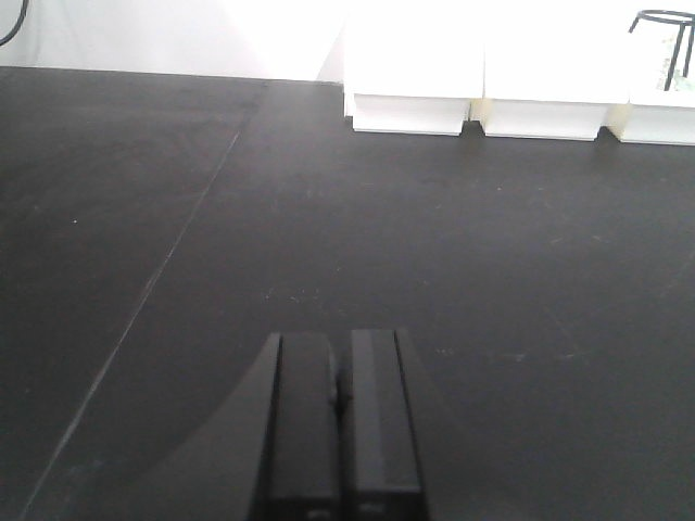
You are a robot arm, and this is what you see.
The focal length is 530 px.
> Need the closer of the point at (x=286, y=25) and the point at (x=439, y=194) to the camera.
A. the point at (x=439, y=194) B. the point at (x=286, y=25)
A.
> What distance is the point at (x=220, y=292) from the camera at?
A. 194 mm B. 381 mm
B.
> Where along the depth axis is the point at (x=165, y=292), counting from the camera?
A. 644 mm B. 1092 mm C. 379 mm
C.
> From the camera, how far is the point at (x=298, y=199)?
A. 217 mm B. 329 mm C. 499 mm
C.
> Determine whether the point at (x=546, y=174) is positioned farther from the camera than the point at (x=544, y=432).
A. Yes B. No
A.
